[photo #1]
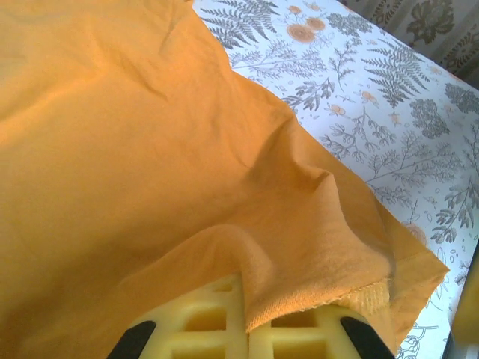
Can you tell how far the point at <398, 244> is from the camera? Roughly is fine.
10 inches or so.
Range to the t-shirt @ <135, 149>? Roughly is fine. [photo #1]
Roughly 10 inches.
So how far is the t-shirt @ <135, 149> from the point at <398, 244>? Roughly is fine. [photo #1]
It comes to 10 inches.
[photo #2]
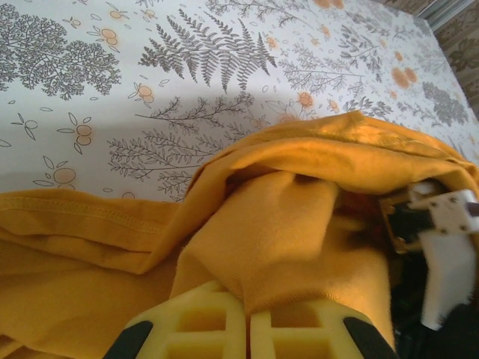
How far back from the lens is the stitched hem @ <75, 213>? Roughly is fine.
Close to 7 inches.
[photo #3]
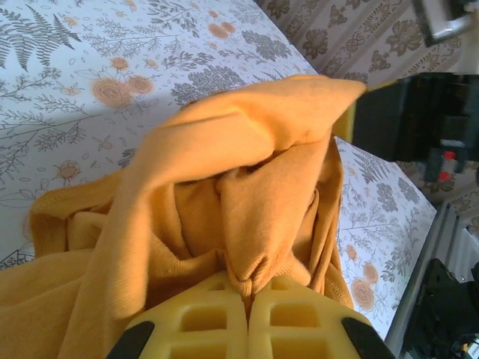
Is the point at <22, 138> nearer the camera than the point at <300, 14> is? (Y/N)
Y
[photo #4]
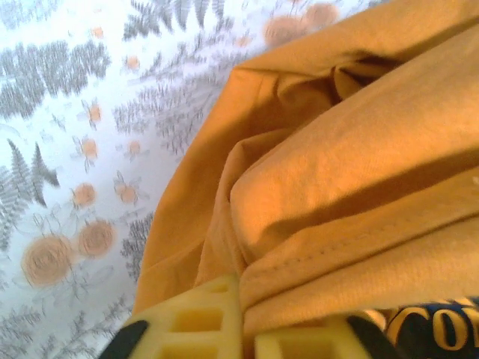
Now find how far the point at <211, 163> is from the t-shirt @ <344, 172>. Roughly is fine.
Roughly 3 inches.
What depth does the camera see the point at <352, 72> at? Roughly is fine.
Roughly 4 inches.
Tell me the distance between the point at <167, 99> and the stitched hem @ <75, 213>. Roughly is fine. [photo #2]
It comes to 5 inches.
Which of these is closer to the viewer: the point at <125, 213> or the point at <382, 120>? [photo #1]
The nearer one is the point at <125, 213>.
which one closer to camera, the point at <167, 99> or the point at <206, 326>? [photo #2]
The point at <206, 326> sits closer.
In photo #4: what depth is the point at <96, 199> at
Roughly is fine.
It's 10 inches away.
